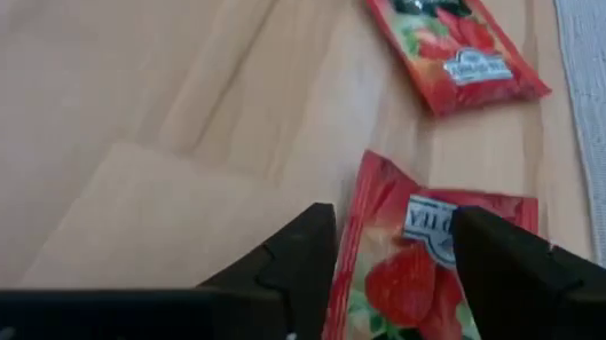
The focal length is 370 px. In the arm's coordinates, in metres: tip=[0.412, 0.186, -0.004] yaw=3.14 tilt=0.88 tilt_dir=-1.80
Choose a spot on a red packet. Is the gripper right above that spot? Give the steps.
Red packet: at (418, 274)
Where the gripper would land: (390, 213)
Offset right in the image ≈ 0.008 m
Offset up in the image ≈ -0.018 m
Image right, in the arm's axes = (cos(yaw), sin(yaw)) = (cos(3.14), sin(3.14)) = (-1.000, 0.002)
Image up, in the arm's axes = (-sin(yaw), cos(yaw)) = (-0.002, -1.000)
Move = offset right × image right + offset up × image up = 0.008 × (-1.000, 0.002) + (-0.018) × (-0.002, -1.000) = (-0.008, 0.018) m
Goal = tip + move = (0.412, 0.186) + (-0.008, 0.018) = (0.404, 0.204) m
Distance to move = √((-0.008)² + 0.018²) = 0.01970 m
Lined up (within 0.02 m)? 0.01970 < 0.02, so yes
